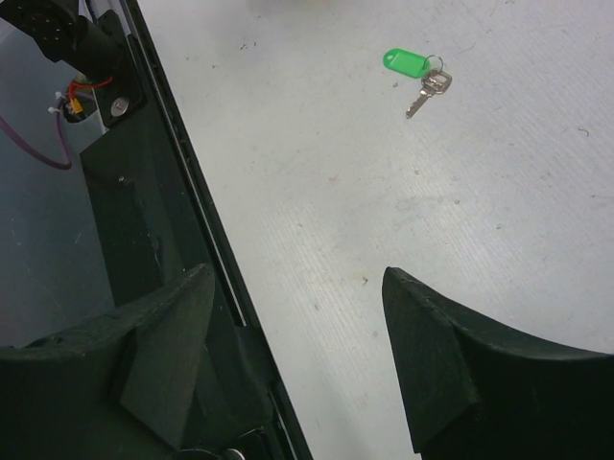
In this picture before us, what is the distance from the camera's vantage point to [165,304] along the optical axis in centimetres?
9.9

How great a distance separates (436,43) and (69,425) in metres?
0.399

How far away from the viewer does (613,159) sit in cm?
28.1

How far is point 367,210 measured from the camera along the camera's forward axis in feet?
1.125

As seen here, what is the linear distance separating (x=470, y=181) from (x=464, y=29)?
0.501 ft

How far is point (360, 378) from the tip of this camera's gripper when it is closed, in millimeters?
198

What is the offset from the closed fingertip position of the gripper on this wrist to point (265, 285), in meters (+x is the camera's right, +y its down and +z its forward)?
(-0.035, 0.036, 0.214)

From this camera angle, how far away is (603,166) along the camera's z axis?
28.2 cm

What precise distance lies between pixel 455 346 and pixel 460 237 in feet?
0.810

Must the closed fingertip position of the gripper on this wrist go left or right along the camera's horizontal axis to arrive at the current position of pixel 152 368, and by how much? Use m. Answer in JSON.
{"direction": "left", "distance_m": 0.033}

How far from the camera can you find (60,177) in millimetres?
519

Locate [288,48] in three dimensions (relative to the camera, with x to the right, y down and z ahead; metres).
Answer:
(-0.019, -0.204, 0.425)

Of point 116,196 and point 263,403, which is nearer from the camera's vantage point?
point 263,403

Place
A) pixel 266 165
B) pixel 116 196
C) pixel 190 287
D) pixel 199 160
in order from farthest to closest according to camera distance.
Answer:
pixel 116 196, pixel 199 160, pixel 266 165, pixel 190 287

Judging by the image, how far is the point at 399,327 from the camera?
0.126m

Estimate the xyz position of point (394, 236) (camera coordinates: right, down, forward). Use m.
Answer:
(0.078, 0.007, 0.328)

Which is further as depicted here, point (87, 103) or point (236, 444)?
point (87, 103)

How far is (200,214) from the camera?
41.5 cm

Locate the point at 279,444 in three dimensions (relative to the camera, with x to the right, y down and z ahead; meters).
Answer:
(-0.022, 0.186, 0.323)

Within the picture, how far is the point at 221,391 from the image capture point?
0.352 m

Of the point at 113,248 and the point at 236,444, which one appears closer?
the point at 236,444

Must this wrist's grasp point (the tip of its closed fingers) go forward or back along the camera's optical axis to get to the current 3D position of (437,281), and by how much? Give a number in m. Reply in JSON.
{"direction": "forward", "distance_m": 0.157}

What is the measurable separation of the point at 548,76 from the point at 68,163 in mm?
573

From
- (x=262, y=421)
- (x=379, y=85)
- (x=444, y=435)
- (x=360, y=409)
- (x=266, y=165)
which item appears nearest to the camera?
(x=444, y=435)

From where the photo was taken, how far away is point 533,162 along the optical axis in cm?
30.1

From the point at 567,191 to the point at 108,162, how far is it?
0.502 meters

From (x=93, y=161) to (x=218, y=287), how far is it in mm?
274
